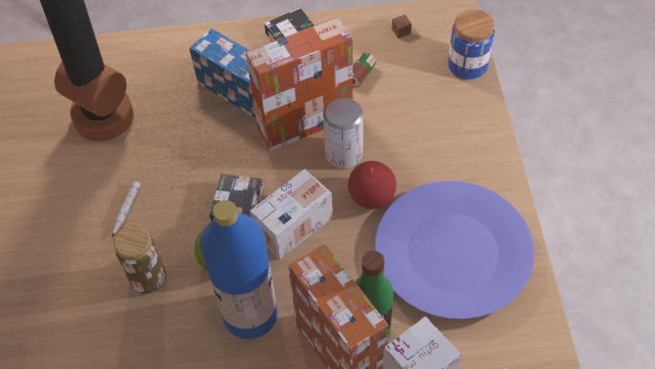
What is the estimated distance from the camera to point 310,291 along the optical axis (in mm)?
1159

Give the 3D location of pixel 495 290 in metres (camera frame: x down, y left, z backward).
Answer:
(0.167, -0.265, -1.363)

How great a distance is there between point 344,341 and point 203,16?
6.026 ft

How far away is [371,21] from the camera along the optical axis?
170.7 centimetres

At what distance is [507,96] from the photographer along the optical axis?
2.53m

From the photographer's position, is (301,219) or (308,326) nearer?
(308,326)

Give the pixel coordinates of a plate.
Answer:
(455, 249)

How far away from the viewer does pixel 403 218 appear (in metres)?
1.44

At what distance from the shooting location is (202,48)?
1550 mm

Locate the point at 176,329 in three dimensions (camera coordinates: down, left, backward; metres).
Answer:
(0.228, 0.238, -1.355)

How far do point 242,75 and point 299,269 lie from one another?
1.529 ft

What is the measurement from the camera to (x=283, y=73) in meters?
1.39

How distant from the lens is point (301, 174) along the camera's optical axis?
1416 mm

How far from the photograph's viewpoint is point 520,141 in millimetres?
2441

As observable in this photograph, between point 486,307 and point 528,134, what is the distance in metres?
1.20

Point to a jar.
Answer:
[471, 44]

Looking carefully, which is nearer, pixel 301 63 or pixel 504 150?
pixel 301 63

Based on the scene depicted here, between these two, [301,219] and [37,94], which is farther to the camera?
[37,94]

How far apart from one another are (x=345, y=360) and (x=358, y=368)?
0.03 m
